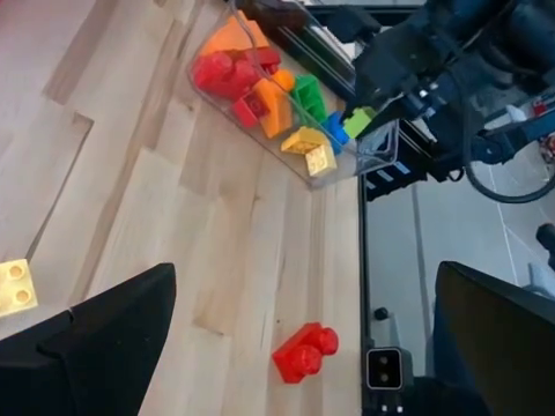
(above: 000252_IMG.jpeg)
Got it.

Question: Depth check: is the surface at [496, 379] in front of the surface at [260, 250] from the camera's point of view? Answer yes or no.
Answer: Yes.

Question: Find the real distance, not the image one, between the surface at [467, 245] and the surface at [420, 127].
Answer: 246.0 cm.

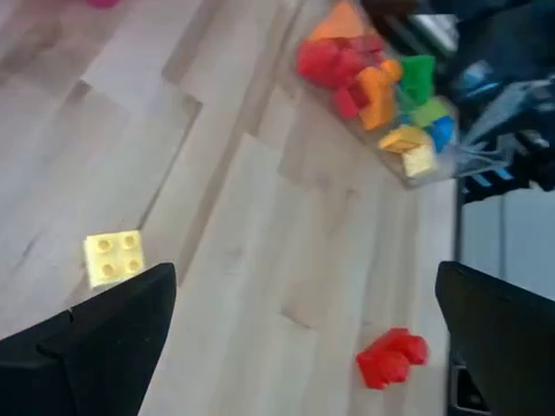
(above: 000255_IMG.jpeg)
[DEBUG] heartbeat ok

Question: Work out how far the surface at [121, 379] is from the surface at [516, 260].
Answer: 268.0 cm.

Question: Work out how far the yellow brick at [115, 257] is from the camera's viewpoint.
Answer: 23.5 cm.

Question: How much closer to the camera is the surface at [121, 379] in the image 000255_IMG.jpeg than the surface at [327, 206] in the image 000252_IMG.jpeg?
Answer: 42.8 cm.

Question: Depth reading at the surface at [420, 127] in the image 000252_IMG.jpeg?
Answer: 78.0 cm.

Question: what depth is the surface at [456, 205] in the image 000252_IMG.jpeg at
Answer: 300.9 cm.

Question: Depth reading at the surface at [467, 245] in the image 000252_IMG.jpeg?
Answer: 289.3 cm.

